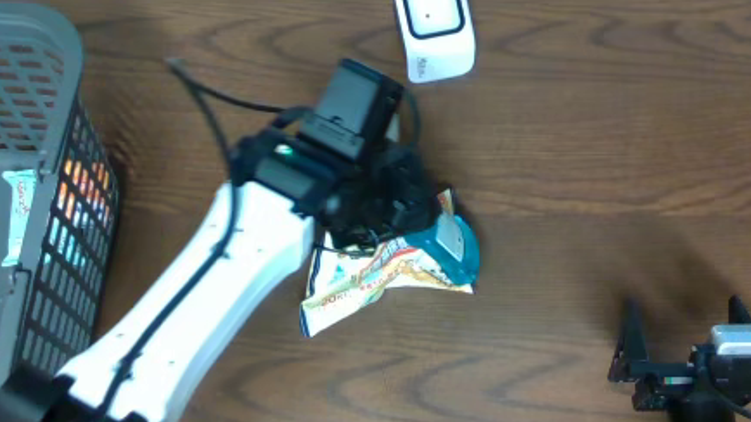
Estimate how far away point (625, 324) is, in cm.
75.8
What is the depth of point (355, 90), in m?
0.582
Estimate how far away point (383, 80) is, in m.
0.587
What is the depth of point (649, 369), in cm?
70.2
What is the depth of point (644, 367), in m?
0.699
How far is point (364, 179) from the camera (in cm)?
63.8
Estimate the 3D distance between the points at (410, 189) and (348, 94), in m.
0.133
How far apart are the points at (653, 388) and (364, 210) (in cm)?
30.0
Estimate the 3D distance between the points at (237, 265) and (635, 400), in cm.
43.1
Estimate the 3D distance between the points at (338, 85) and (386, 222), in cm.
14.9
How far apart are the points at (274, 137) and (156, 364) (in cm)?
18.5
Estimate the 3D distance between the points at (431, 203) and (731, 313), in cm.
31.8
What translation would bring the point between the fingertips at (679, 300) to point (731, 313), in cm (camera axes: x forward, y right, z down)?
-0.4, 4.8, 1.3
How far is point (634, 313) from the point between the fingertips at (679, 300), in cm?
5.6
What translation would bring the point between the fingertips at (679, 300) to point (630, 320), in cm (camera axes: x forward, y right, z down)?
-2.6, -5.5, 1.8
